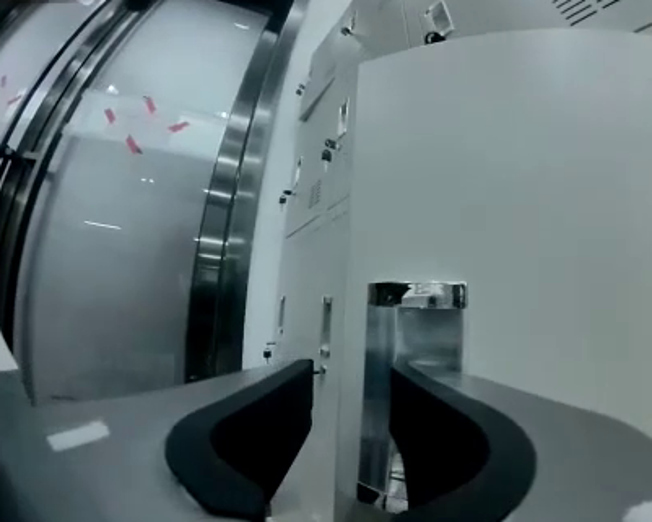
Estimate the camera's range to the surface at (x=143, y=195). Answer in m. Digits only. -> 0.813
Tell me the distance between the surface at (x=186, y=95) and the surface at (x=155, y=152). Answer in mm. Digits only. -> 325
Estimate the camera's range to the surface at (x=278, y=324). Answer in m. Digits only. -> 0.690
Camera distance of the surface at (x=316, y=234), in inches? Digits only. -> 21.7
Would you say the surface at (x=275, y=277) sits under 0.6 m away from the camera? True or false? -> False.
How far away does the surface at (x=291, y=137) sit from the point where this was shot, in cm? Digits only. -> 86.5
